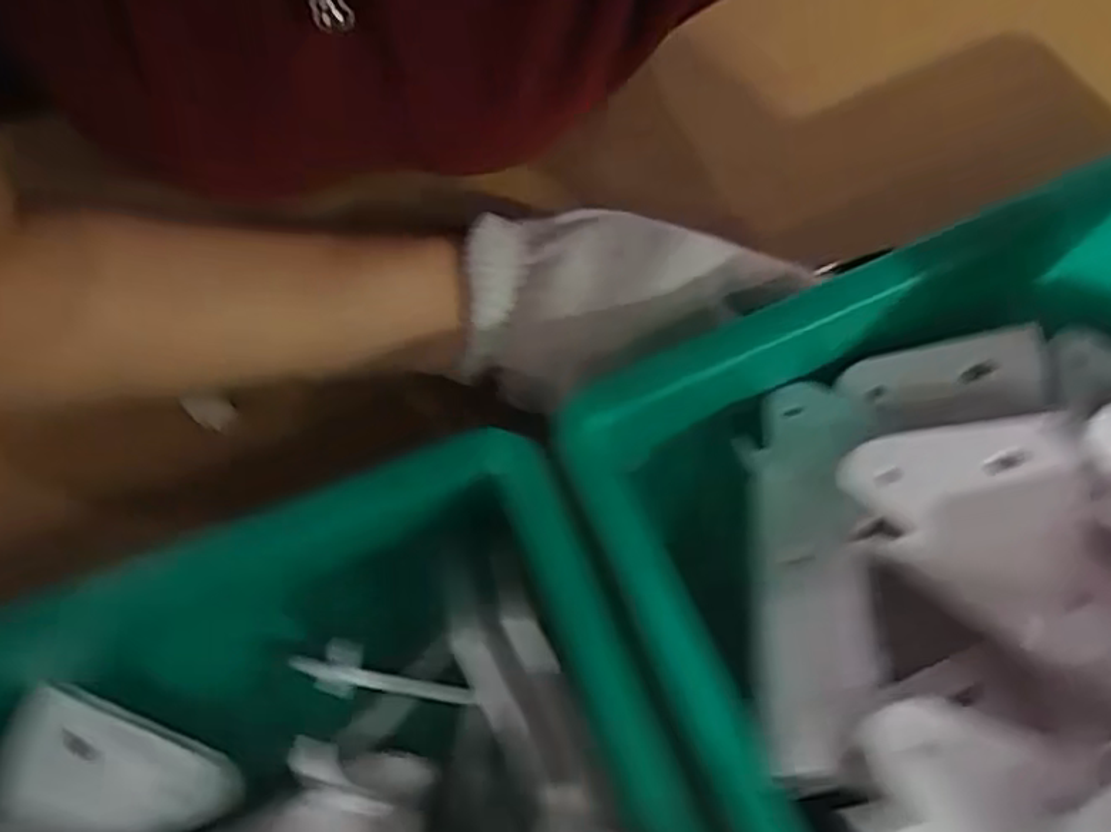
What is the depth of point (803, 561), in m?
0.293
